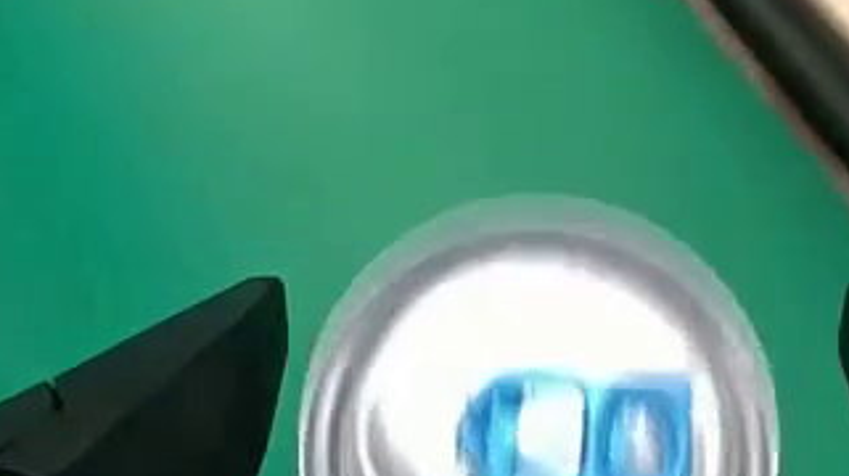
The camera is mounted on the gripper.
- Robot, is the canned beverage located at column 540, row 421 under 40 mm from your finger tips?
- yes
